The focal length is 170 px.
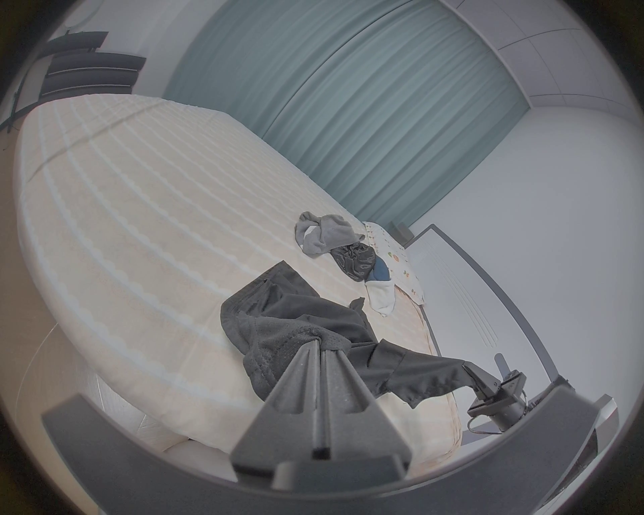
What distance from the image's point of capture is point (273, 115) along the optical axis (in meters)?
1.28

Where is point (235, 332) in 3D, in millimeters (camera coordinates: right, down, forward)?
(-117, 102, 211)

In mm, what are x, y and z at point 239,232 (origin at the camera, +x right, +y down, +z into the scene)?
(-194, -59, 384)

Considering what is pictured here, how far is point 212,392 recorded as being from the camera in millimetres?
161

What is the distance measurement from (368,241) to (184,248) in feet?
3.46

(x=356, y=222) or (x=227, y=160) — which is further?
(x=356, y=222)

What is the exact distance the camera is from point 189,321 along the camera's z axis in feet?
0.65

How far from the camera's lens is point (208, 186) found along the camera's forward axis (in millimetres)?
398

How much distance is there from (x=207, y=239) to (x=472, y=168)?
2.20 metres

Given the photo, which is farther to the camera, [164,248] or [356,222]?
[356,222]

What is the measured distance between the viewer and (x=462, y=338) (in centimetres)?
64.5

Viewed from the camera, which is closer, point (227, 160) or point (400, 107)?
point (227, 160)

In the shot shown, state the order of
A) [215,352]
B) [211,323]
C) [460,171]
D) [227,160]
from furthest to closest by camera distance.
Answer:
1. [460,171]
2. [227,160]
3. [211,323]
4. [215,352]

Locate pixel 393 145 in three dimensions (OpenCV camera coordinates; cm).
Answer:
(64.5, -100.3, 132.2)

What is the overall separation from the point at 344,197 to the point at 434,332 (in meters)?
1.34

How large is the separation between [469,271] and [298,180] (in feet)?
3.83

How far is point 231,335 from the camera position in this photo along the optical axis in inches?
8.25

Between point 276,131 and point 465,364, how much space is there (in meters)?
1.88

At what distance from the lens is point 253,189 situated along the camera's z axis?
1.828ft

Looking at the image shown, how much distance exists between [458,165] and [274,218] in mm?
1863

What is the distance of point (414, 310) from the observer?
89.9 centimetres

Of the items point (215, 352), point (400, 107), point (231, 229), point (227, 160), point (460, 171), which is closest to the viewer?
point (215, 352)

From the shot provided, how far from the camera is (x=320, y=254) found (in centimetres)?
58.9
